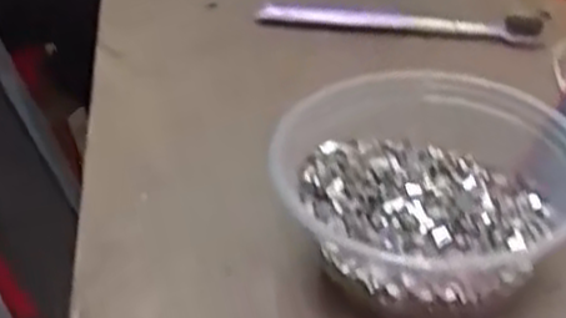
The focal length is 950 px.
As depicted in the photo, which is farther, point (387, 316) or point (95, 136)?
point (95, 136)

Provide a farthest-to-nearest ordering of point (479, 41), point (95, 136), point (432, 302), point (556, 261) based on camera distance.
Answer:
point (479, 41) → point (95, 136) → point (556, 261) → point (432, 302)

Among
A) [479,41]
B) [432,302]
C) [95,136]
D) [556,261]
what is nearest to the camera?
[432,302]

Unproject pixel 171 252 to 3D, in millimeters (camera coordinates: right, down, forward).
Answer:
(-52, 44, 446)

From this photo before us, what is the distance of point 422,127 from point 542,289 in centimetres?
9.9

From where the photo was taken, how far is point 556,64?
0.57m

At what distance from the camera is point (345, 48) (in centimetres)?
60.8

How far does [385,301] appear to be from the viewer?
1.289ft

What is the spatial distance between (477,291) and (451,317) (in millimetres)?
19

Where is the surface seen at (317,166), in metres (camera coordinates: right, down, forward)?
(0.015, 0.003, 0.420)

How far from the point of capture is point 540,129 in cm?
48.5

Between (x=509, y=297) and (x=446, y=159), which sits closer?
(x=509, y=297)

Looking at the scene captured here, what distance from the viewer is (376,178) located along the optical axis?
0.42 m

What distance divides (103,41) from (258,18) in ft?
0.36

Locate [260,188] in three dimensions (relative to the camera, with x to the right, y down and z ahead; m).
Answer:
(-0.011, 0.014, 0.455)

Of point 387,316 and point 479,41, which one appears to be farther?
point 479,41

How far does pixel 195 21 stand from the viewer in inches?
25.13

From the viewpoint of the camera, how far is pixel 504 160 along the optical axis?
0.49 m

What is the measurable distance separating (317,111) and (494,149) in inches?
4.17

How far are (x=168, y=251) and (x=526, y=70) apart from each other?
27.1cm

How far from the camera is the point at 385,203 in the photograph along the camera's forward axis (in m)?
0.41

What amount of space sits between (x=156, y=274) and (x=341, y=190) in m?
0.09

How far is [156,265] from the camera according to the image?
17.21 inches
